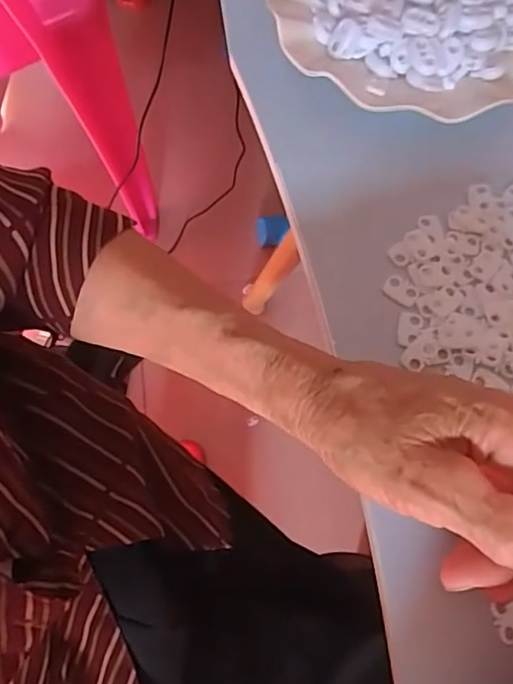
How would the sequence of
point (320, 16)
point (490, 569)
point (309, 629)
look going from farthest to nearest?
point (309, 629) → point (320, 16) → point (490, 569)

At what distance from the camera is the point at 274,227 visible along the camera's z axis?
1.081m

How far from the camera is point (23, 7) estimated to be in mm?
660

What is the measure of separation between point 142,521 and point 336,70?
0.936 ft

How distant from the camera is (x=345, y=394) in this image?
21.7 cm

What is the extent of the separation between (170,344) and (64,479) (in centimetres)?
13.9

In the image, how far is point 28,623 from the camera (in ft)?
0.960

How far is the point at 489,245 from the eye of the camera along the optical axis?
29.5cm

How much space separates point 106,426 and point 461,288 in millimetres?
233

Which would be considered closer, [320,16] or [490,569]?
[490,569]

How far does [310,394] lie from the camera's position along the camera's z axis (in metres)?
0.225

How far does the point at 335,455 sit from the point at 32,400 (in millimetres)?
229

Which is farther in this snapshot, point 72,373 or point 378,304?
point 72,373

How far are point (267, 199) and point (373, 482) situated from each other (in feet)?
2.918

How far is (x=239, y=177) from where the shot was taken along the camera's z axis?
100.8cm

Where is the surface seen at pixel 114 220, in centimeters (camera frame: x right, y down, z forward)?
(-7.5, -6.6, 31.4)

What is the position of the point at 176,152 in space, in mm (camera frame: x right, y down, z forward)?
(-176, -437, 1316)

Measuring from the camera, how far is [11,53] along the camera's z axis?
72.1 centimetres

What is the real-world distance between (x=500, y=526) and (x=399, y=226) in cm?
16.4

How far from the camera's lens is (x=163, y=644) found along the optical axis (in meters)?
0.360

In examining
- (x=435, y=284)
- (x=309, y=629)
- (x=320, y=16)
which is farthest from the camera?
(x=309, y=629)

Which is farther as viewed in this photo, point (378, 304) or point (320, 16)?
point (320, 16)

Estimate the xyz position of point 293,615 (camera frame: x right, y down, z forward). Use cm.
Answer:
(2.7, 18.0, 39.0)
